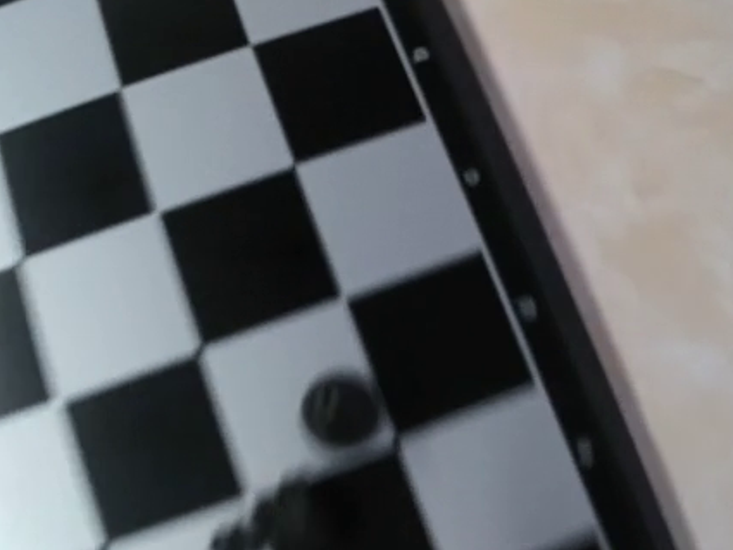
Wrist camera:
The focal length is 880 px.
- Point (506,83) and point (466,431): which is further from the camera?
- Point (506,83)
- Range to point (580,297)?
- 0.203 meters
- distance camera point (178,259)
- 0.186 meters
- i need the depth for point (328,214)
- 0.190 meters
- Point (316,362) is how far from the camera?
- 0.181 meters
- Could you work out the distance between point (580,297) and point (328,214)?
- 0.063 meters
- Depth estimate for point (332,478), please.
- 0.175 meters
